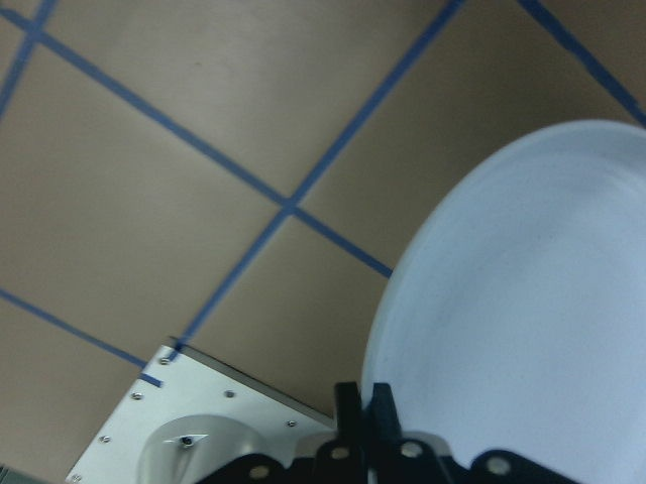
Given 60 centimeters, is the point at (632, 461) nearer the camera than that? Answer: yep
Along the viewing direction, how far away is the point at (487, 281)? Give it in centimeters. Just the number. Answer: 19
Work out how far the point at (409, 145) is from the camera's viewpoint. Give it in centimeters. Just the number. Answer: 40
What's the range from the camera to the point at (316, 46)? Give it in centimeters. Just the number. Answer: 36
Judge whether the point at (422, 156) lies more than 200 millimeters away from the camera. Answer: yep
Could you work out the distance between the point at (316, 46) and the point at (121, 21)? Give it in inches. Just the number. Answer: 6
